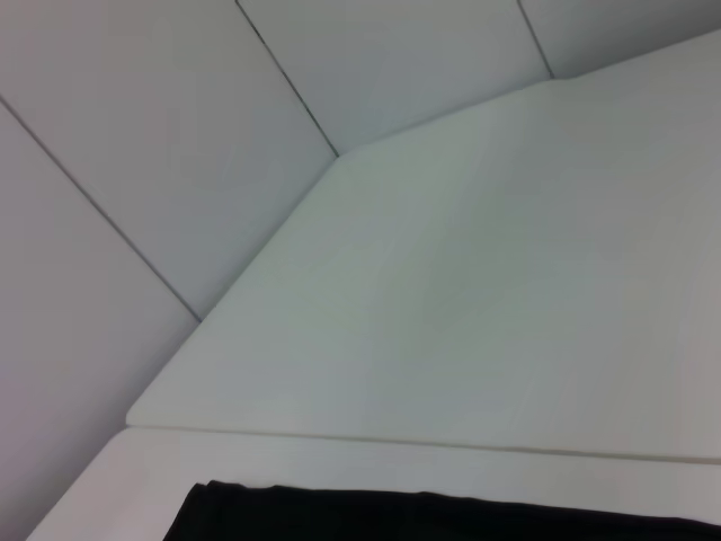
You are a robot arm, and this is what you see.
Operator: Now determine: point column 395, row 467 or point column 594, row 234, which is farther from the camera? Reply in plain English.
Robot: Point column 594, row 234 is the farther one.
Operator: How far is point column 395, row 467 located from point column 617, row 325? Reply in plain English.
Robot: Best guess: 19.2 centimetres.
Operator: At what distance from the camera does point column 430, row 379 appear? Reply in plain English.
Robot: Roughly 56.5 centimetres from the viewpoint.
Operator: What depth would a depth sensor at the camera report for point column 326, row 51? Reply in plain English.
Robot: Close to 102.8 centimetres.
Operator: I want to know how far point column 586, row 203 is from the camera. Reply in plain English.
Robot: Roughly 64.2 centimetres.
